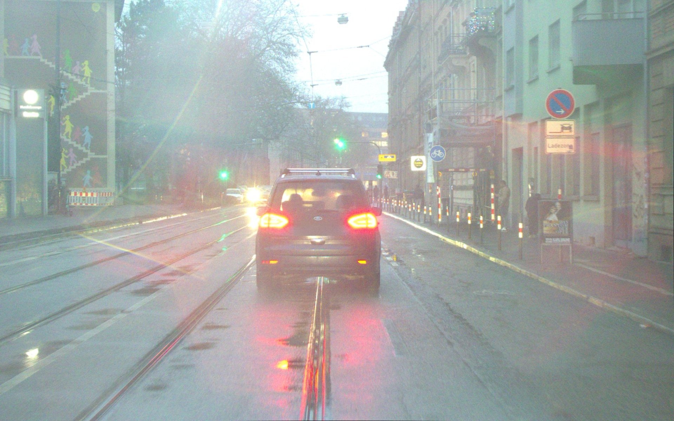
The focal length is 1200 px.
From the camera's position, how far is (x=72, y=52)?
77.8m

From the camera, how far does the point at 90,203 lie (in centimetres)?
7522

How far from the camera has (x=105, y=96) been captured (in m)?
78.2

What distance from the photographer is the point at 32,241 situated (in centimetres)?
3499

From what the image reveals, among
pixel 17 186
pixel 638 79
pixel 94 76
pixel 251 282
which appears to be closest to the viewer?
pixel 251 282

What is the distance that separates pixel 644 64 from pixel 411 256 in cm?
1019

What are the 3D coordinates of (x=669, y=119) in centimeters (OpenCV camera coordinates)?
(662, -170, 2379)

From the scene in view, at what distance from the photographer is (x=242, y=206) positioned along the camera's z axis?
1669cm

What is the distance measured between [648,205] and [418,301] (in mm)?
10551

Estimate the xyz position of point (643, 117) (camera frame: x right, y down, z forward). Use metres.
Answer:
(6.64, -1.91, 25.91)

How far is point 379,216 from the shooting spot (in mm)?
16628

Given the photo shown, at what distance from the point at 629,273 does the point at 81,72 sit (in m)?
59.4

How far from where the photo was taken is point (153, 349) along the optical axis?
1152 centimetres

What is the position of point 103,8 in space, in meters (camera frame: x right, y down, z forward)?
(-15.03, -12.77, 78.21)

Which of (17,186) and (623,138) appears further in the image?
(17,186)

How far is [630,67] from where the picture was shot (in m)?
23.7

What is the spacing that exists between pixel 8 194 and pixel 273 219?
114 ft

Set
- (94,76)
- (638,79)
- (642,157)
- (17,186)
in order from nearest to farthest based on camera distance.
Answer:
(638,79), (642,157), (17,186), (94,76)

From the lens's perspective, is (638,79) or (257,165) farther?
(638,79)

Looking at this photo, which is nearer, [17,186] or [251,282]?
[251,282]

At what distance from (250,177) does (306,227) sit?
104 cm

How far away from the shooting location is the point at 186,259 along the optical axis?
16627mm

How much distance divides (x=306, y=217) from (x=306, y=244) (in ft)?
1.19
